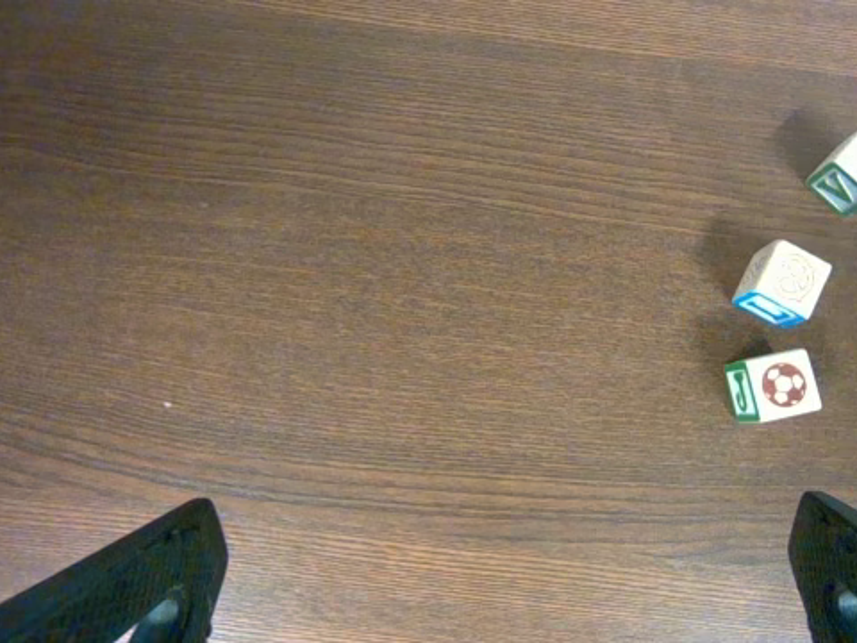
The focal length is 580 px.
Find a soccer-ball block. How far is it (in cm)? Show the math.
Position in the image: (773, 392)
Edges: (730, 396), (812, 379)
Span in pixels = sqrt((812 - 730)^2 + (396 - 379)^2) = 84 px
Physical span: about 3.9 cm
Distance from the camera = focal length * physical span / span in pixels = 580 * 3.9 / 84 = 26.9 cm
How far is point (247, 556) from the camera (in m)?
0.28
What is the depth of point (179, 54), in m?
0.33
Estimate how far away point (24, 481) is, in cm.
29.0
